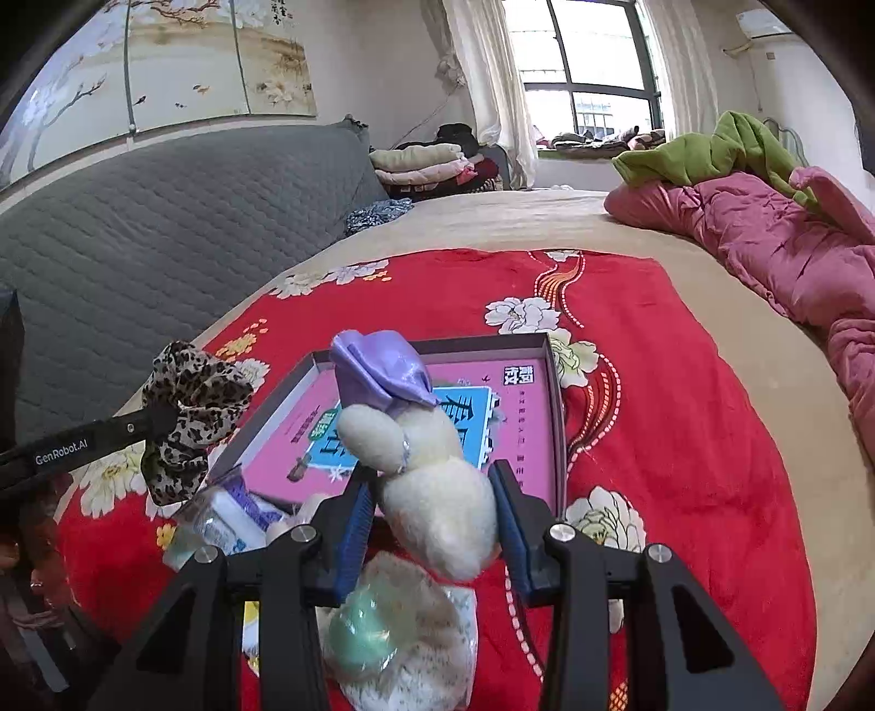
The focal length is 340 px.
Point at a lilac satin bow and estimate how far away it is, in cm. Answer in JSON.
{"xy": [378, 368], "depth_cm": 11.0}
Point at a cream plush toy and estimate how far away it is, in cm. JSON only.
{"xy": [436, 502], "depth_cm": 9.2}
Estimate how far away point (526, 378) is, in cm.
33.1
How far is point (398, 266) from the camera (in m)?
0.646
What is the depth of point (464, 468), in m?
0.103
